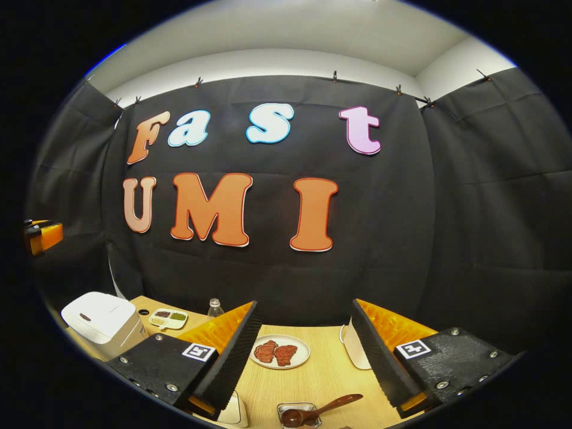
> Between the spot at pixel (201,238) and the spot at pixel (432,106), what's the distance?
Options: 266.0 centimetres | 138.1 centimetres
138.1 centimetres
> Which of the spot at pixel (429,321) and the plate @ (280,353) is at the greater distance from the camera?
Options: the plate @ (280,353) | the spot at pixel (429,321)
the spot at pixel (429,321)
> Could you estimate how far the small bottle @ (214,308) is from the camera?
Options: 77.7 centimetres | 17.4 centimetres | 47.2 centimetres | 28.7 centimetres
47.2 centimetres
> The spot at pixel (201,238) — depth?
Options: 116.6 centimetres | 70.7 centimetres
70.7 centimetres
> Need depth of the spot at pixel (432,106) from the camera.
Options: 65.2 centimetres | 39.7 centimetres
65.2 centimetres
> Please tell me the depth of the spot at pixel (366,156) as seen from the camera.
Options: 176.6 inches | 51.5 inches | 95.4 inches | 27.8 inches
27.8 inches
